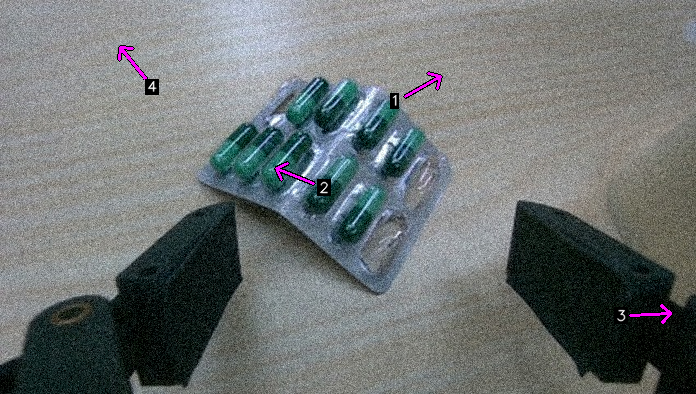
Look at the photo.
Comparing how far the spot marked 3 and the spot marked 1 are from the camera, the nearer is the spot marked 3.
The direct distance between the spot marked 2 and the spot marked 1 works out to 3.6 inches.
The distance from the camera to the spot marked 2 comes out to 4.4 inches.
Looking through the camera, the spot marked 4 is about 6.0 inches away.
